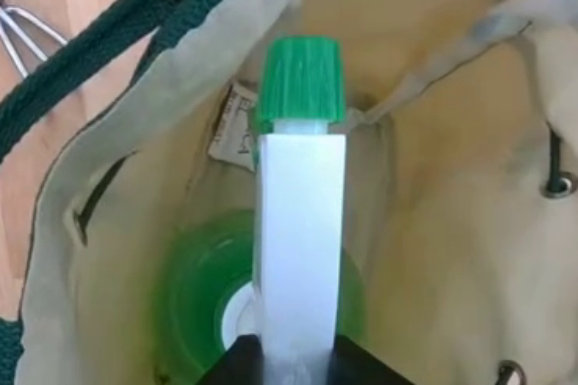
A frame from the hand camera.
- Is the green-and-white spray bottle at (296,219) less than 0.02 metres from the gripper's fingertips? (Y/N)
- N
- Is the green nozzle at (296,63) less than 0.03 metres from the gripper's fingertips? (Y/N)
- N
